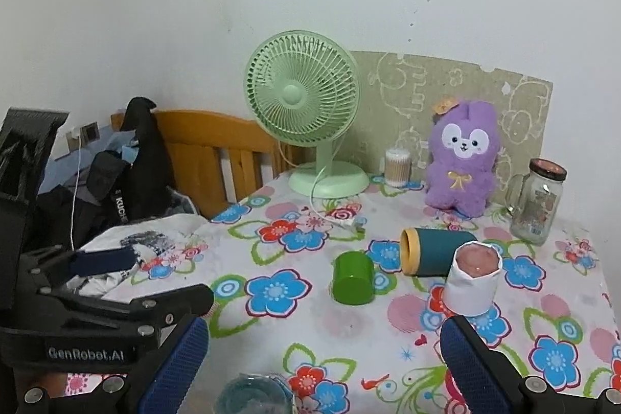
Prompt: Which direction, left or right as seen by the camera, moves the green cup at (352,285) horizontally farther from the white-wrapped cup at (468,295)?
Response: left

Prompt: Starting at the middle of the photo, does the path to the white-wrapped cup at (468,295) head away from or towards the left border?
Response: away from

